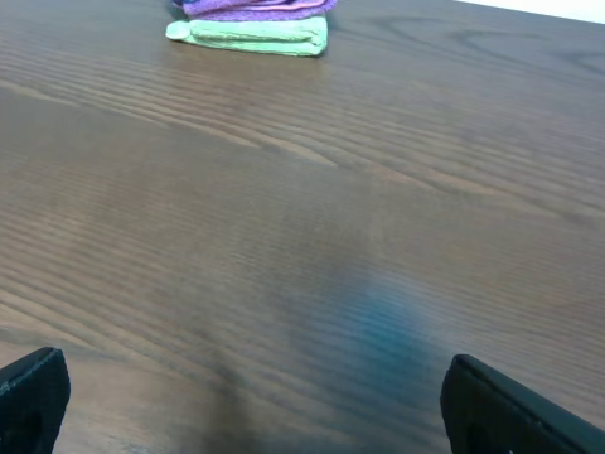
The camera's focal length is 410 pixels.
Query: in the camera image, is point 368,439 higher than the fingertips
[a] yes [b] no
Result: b
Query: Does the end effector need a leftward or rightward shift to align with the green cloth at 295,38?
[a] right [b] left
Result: a
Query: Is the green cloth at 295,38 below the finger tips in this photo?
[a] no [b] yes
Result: a
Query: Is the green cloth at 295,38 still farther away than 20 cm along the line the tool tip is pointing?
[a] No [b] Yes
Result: b
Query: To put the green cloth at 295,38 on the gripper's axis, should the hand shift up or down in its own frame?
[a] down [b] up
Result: b
